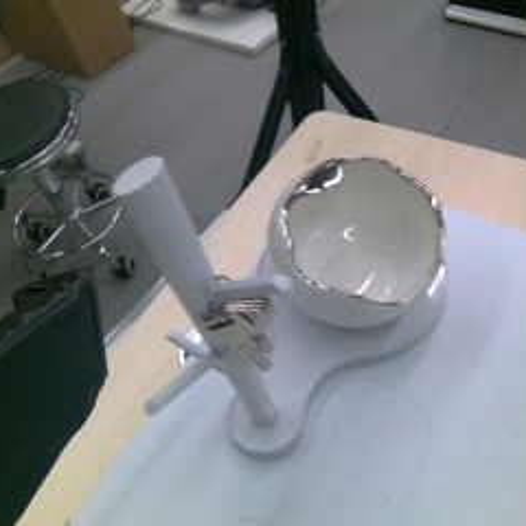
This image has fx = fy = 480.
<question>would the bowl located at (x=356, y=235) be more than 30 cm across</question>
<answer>no</answer>
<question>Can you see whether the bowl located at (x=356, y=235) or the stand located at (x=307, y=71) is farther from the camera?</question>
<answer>the stand</answer>
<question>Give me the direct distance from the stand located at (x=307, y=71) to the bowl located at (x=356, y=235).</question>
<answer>999 mm</answer>
